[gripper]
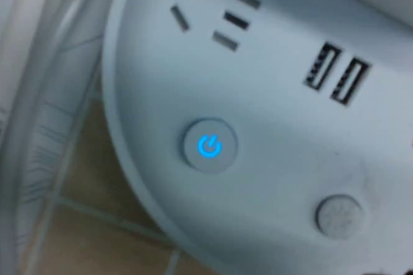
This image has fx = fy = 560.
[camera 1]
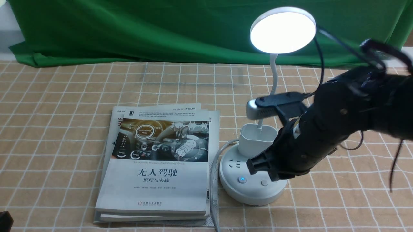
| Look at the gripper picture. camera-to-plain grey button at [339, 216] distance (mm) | 158 |
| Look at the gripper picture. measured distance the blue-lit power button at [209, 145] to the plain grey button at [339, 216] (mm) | 42 |
